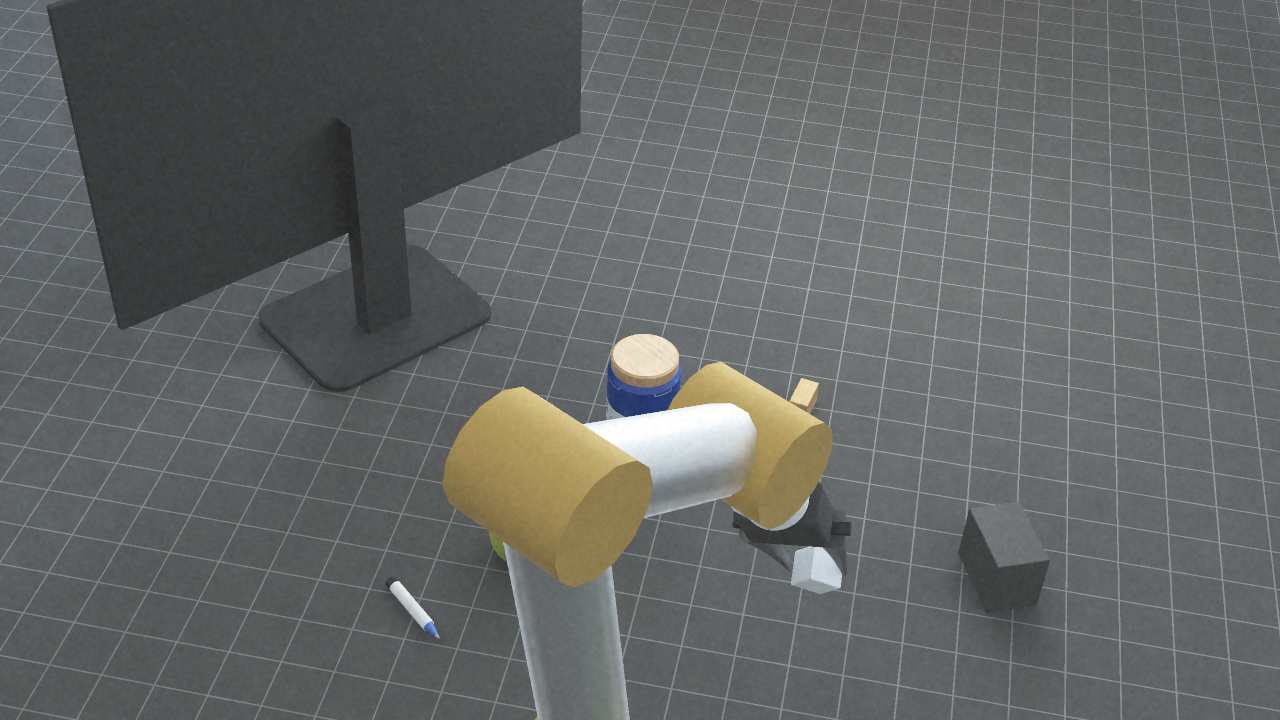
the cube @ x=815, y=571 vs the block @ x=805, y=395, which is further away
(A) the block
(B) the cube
(A) the block
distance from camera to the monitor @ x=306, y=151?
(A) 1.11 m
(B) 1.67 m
(B) 1.67 m
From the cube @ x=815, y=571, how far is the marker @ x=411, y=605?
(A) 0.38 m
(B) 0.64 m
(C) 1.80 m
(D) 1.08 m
(A) 0.38 m
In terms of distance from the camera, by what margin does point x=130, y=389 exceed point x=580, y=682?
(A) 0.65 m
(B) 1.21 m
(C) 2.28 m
(A) 0.65 m
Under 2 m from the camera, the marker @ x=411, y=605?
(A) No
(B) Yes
(B) Yes
